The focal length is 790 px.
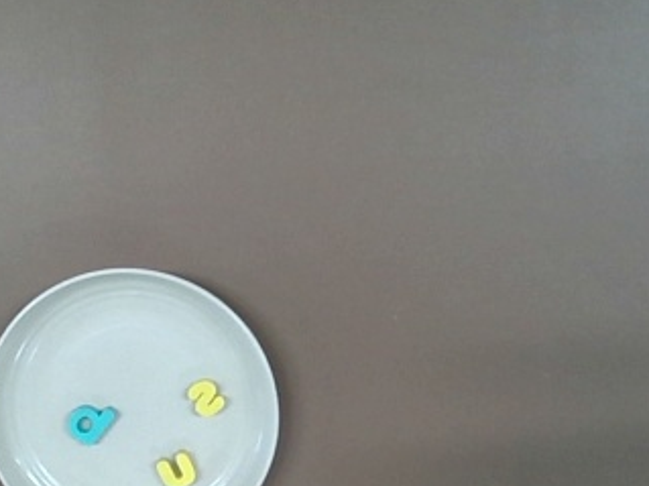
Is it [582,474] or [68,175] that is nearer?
[68,175]

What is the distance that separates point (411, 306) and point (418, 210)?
0.063m

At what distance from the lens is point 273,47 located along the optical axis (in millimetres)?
519

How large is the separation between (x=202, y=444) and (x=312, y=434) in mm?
75

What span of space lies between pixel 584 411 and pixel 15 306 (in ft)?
1.282

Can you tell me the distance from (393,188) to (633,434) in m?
0.231

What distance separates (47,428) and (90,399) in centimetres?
3.6

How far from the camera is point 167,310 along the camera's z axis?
513mm

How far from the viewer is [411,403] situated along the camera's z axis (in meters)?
0.537

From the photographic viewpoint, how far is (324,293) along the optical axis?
0.529m

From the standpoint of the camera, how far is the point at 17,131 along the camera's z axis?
508 millimetres

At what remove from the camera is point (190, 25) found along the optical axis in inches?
20.23

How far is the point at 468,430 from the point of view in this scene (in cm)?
54.1

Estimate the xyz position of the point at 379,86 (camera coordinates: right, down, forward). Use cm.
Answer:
(3.3, -9.8, 52.5)

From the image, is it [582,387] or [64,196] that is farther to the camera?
[582,387]

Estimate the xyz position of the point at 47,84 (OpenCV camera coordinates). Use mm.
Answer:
(-181, -104, 508)

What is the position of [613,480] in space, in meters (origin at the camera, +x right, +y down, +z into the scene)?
(0.194, 0.162, 0.550)

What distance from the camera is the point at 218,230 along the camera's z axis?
521 millimetres

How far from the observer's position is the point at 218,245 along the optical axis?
52.2cm

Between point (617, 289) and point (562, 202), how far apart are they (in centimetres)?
6.8
